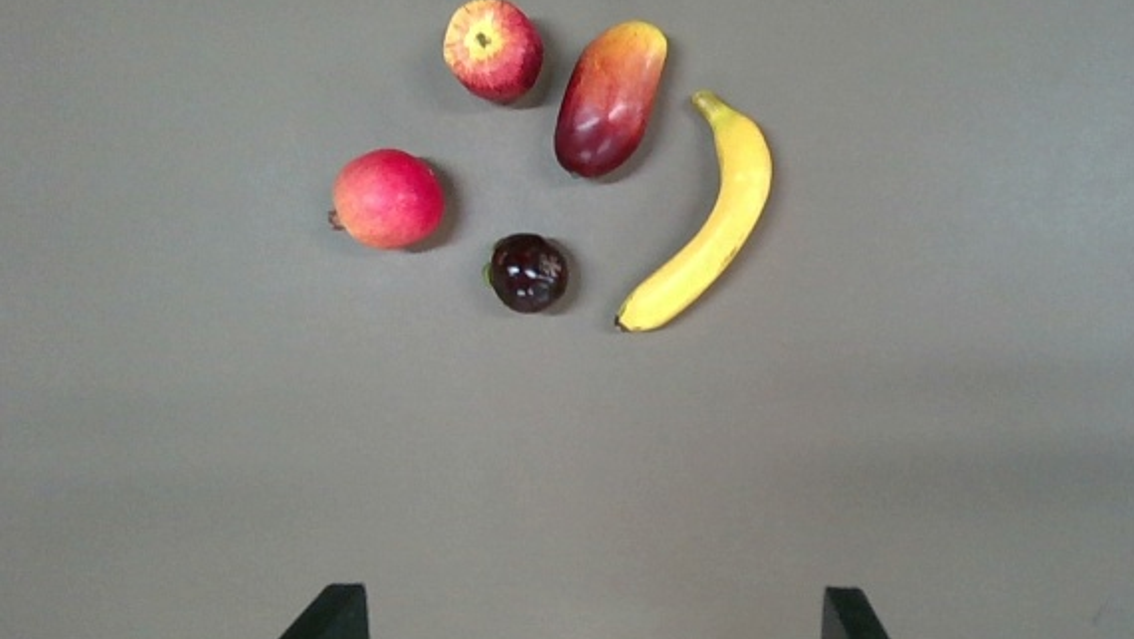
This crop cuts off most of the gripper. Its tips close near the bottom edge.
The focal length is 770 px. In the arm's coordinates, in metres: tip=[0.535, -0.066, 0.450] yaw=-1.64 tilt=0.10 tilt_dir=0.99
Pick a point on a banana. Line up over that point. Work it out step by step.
Banana: pixel (701, 261)
Where the gripper would land: (681, 389)
Gap right in the picture: about 0.018 m
Gap up in the picture: about 0.099 m
Picture right, in the arm's axes = (cos(yaw), sin(yaw)) = (cos(-1.64), sin(-1.64)) = (-0.069, -0.998)
Picture up, in the arm's axes = (-sin(yaw), cos(yaw)) = (0.998, -0.069)
Move = gap right * picture right + gap up * picture up = 0.018 * (-0.069, -0.998) + 0.099 * (0.998, -0.069) = (0.098, -0.025) m
New position = tip + move = (0.535, -0.066) + (0.098, -0.025) = (0.633, -0.091) m
Length of the move = sqrt(0.098^2 + (-0.025)^2) = 0.101 m
Lined up to begin with (within 0.02 m)? 0.101 >= 0.02, so no
